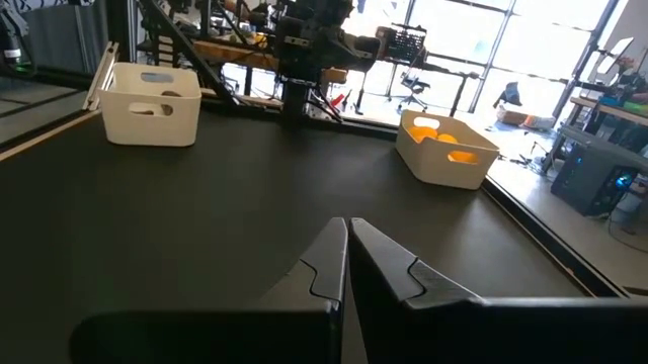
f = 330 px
Determine the distance from the surface at (64, 121) to the surface at (483, 247). Round it. Tell me briefly.
Estimated: 66 centimeters.
Which of the surface at (88, 239) and the surface at (473, 223) is at the front, depth-wise? Tell me briefly.
The surface at (88, 239), by the look of it.
What's the distance to the surface at (528, 92) from the camera position? Round it. Answer in a sentence.
I'd estimate 357 centimeters.
Determine whether the surface at (64, 121) is positioned farther from the camera than the surface at (465, 43). True or false?
false
